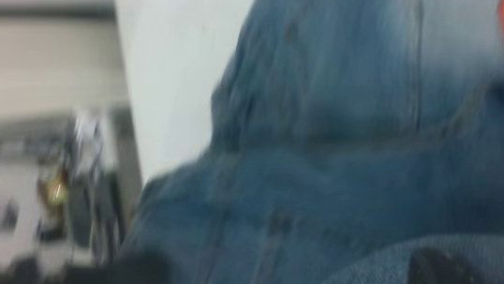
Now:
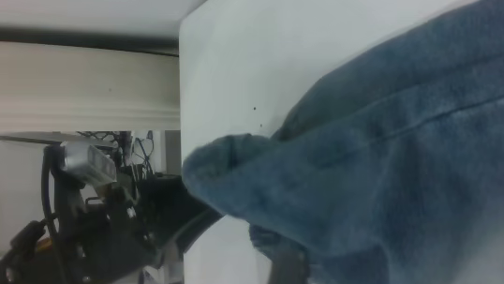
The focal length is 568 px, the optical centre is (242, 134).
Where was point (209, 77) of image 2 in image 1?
[149, 27]
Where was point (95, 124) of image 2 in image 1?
[38, 101]
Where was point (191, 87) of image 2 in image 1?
[133, 47]
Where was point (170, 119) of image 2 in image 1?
[116, 89]
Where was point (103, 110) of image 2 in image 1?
[45, 85]
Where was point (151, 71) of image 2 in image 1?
[89, 43]
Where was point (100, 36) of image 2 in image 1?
[31, 13]
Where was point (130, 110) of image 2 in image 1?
[73, 83]
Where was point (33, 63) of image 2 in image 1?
out of view
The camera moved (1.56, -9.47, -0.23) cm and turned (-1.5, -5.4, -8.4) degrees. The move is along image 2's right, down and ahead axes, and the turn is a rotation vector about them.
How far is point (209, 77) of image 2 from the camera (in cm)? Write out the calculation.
Same point in image 1: (149, 27)
Lens distortion: small
Corrected for the turn = (149, 27) rotated by (1.5, 5.4, 8.4) degrees = (220, 4)
Parallax in y = 4 - 77 = -73 px
Pixels from centre = 4 - 134 = -130 px
Depth = (focal length × move down - pixels from centre × move ahead) / parallax = (568 × (-9.47) - (-130) × (-0.23)) / (-73) = (-5378.96 - 29.9) / (-73) = -5408.86 / (-73) = 74.1 cm
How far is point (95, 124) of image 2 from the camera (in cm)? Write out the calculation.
Same point in image 1: (38, 101)
Lens distortion: small
Corrected for the turn = (38, 101) rotated by (1.5, 5.4, 8.4) degrees = (104, 62)
Parallax in y = 62 - 124 = -62 px
Pixels from centre = 62 - 134 = -72 px
Depth = (focal length × move down - pixels from centre × move ahead) / parallax = (568 × (-9.47) - (-72) × (-0.23)) / (-62) = (-5378.96 - 16.56) / (-62) = -5395.52 / (-62) = 87.0 cm
